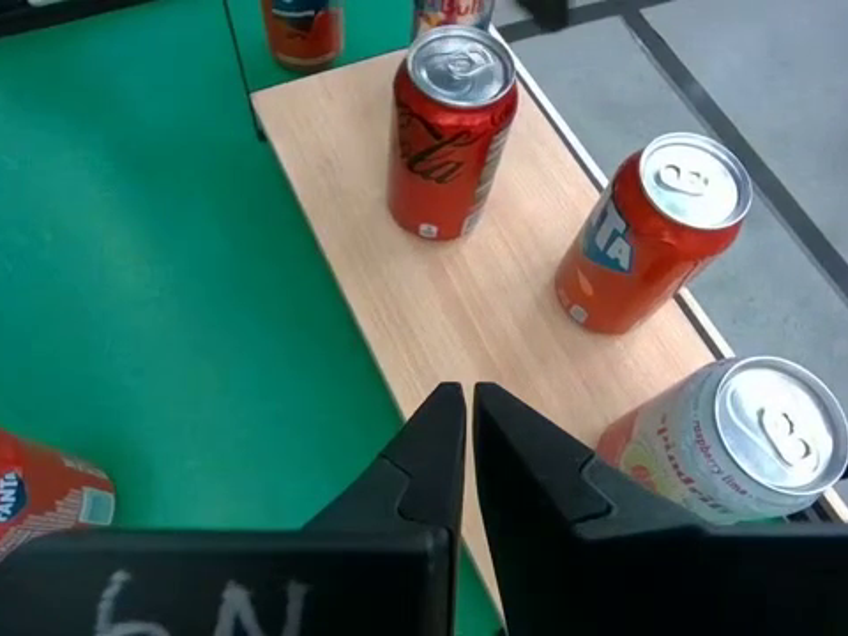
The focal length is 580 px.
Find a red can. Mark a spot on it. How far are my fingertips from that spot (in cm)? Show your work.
Where the fingertips would meet: at (478, 413), depth: about 10.9 cm
Red can: at (453, 87), depth: about 28.7 cm
Forward = object depth - fingertip depth = 28.7 - 10.9 = 17.8 cm
Right of the fingertips: about 0.5 cm
Down from the fingertips: about -13.2 cm
Distance = sqrt(forward^2 + right^2 + down^2) = sqrt(17.8^2 + 0.5^2 + (-13.2)^2) = 22.2 cm
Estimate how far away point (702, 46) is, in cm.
174.6
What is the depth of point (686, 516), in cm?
6.2
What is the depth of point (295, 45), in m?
0.462
